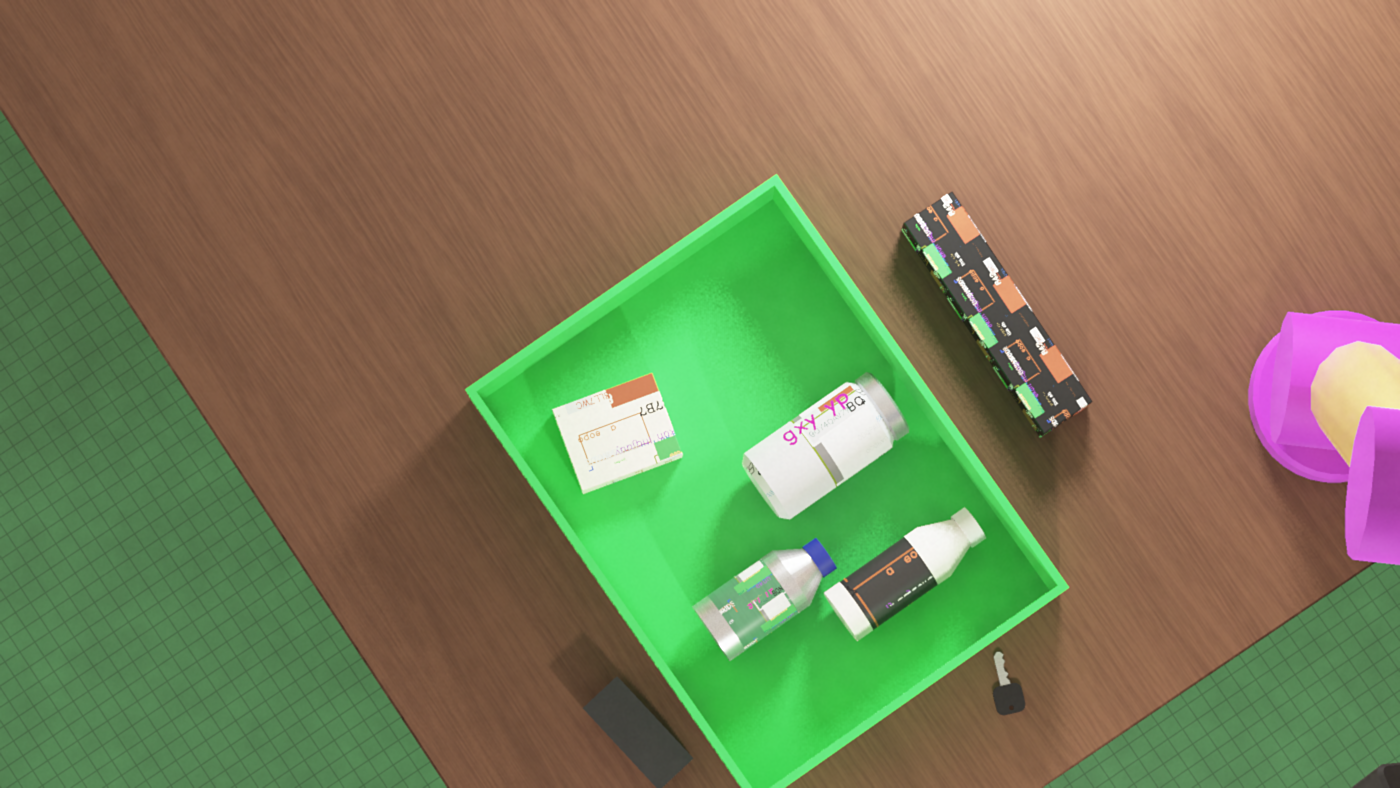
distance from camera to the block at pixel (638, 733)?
Roughly 3.14 m.

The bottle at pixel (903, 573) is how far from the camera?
Around 3.13 m.

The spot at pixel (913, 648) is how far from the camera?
Depth: 3.17 m.

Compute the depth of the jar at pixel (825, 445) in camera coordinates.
Approximately 3.12 m.

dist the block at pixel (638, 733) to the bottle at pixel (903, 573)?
Just about 0.25 m.

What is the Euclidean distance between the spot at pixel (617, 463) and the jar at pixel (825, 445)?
Best guess: 0.17 m.

